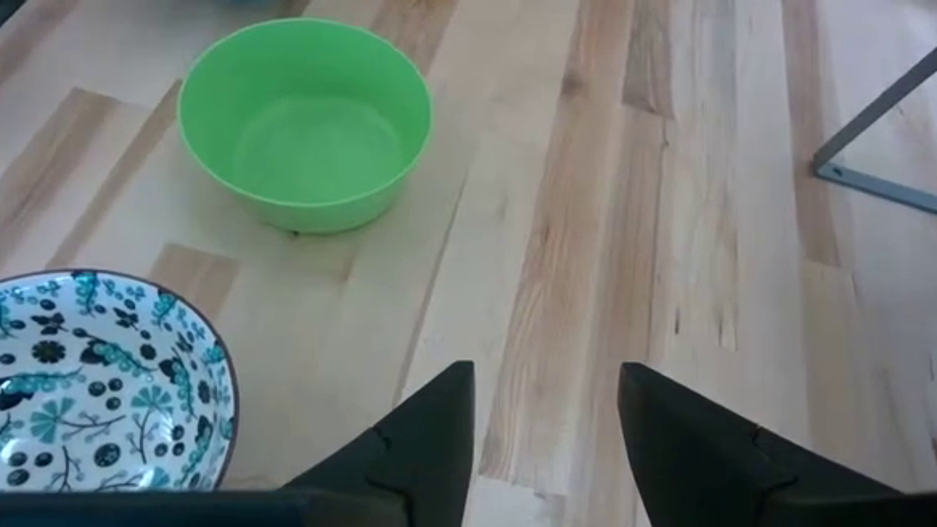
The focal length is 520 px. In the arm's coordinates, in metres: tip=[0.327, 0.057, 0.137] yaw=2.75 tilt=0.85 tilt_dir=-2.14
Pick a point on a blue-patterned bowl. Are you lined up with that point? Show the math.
Blue-patterned bowl: at (111, 391)
Going straight down, the gripper lands at: (455, 478)
Error right in the picture ≈ -0.146 m
Error up in the picture ≈ 0.027 m
Picture right, in the arm's axes = (cos(yaw), sin(yaw)) = (cos(2.75), sin(2.75)) = (-0.924, 0.382)
Picture up, in the arm's axes = (-sin(yaw), cos(yaw)) = (-0.382, -0.924)
Move = error right × picture right + error up × picture up = -0.146 × (-0.924, 0.382) + 0.027 × (-0.382, -0.924) = (0.125, -0.081) m
Goal = tip + move = (0.327, 0.057) + (0.125, -0.081) = (0.452, -0.024) m
Distance to move = √(0.125² + (-0.081)²) = 0.149 m
Lined up (within 0.02 m)? 0.149 ≥ 0.02, so no
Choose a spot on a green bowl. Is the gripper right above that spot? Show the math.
Green bowl: at (304, 103)
Going straight down, the gripper lands at: (455, 478)
Error right in the picture ≈ -0.100 m
Error up in the picture ≈ 0.203 m
Picture right, in the arm's axes = (cos(yaw), sin(yaw)) = (cos(2.75), sin(2.75)) = (-0.924, 0.382)
Picture up, in the arm's axes = (-sin(yaw), cos(yaw)) = (-0.382, -0.924)
Move = error right × picture right + error up × picture up = -0.100 × (-0.924, 0.382) + 0.203 × (-0.382, -0.924) = (0.015, -0.226) m
Goal = tip + move = (0.327, 0.057) + (0.015, -0.226) = (0.342, -0.169) m
Distance to move = √(0.015² + (-0.226)²) = 0.226 m
Lined up (within 0.02 m)? 0.226 ≥ 0.02, so no
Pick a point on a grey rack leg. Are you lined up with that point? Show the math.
Grey rack leg: at (875, 185)
Going straight down, the gripper lands at: (455, 478)
Error right in the picture ≈ 0.293 m
Error up in the picture ≈ 0.208 m
Picture right, in the arm's axes = (cos(yaw), sin(yaw)) = (cos(2.75), sin(2.75)) = (-0.924, 0.382)
Picture up, in the arm's axes = (-sin(yaw), cos(yaw)) = (-0.382, -0.924)
Move = error right × picture right + error up × picture up = 0.293 × (-0.924, 0.382) + 0.208 × (-0.382, -0.924) = (-0.350, -0.080) m
Goal = tip + move = (0.327, 0.057) + (-0.350, -0.080) = (-0.023, -0.023) m
Distance to move = √((-0.350)² + (-0.080)²) = 0.359 m
Lined up (within 0.02 m)? 0.359 ≥ 0.02, so no
